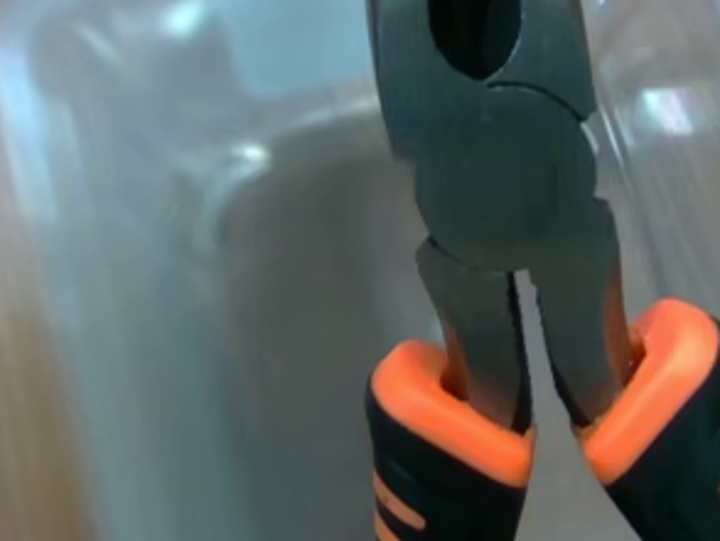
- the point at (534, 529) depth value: 26.5 cm
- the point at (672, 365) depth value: 7.0 cm
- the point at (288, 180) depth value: 29.0 cm
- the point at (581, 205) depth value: 6.9 cm
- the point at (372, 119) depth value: 29.3 cm
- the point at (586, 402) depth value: 7.2 cm
